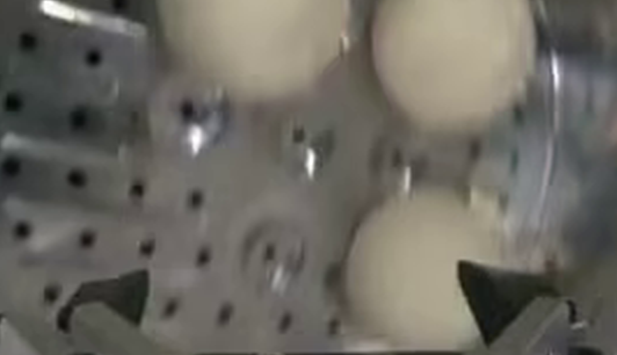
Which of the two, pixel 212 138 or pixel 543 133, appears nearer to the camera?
pixel 212 138

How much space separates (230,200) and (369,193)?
6.3 cm

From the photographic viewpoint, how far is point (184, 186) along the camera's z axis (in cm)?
30.2

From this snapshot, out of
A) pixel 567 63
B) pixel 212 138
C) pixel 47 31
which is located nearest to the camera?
pixel 47 31

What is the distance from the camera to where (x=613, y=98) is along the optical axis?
34.6cm

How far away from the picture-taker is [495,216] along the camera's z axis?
1.188 ft

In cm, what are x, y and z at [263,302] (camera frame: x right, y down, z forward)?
(-1.9, 5.2, 32.5)

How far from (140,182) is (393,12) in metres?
0.121

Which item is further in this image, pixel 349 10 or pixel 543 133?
pixel 543 133

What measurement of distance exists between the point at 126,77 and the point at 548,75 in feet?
0.665

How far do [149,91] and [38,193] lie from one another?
5.6 cm

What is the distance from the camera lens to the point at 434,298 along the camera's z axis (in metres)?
0.310

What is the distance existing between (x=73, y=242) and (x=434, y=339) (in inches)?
5.78

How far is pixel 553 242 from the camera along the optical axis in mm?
367

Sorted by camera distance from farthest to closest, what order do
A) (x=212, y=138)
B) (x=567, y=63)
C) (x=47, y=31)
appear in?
(x=567, y=63)
(x=212, y=138)
(x=47, y=31)

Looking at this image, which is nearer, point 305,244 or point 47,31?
point 47,31

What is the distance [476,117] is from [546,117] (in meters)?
0.077

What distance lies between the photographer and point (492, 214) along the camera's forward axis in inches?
14.26

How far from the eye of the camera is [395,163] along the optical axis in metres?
0.339

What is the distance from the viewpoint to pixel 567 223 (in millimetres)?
365

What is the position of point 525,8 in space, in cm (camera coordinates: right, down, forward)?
(8.8, -6.9, 31.1)

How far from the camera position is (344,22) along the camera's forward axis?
29.1 cm

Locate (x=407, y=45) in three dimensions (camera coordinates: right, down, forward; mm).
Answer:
(39, -53, 303)
